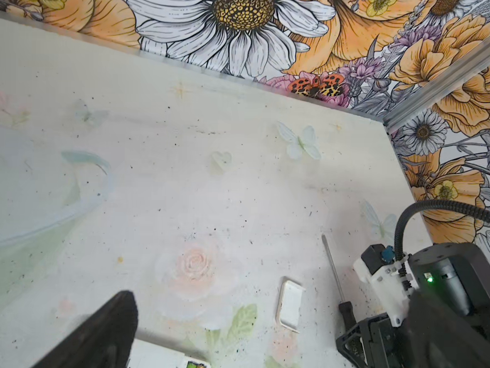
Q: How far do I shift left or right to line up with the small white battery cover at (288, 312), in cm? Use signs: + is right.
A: +2.3
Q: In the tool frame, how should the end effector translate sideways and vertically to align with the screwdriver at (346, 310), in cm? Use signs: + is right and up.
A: [+11.6, -31.7]
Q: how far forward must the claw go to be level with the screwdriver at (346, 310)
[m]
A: 0.219
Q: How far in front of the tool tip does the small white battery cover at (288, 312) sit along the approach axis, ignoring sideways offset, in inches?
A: 7.6
